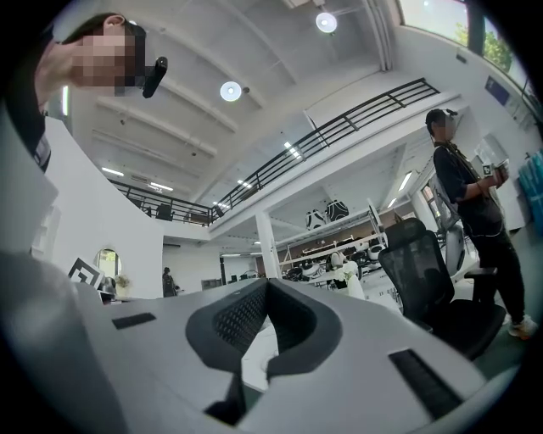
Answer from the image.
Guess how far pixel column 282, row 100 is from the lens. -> Roughly 325.5 cm from the viewpoint.
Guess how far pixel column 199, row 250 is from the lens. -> Roughly 464.6 cm from the viewpoint.
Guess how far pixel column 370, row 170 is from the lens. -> Roughly 233.0 cm from the viewpoint.
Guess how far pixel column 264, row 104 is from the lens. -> Roughly 360.6 cm from the viewpoint.
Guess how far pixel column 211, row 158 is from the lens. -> Roughly 537.4 cm from the viewpoint.
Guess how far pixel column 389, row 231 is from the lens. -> Roughly 70.9 cm from the viewpoint.
